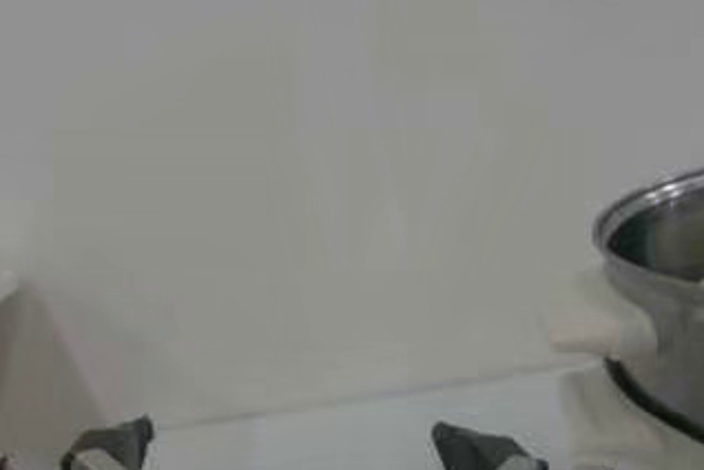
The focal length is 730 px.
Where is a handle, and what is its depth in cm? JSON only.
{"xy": [592, 322], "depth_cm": 34.7}
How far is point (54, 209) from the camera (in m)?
0.729
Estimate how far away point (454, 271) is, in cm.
71.2
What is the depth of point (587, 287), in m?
0.374
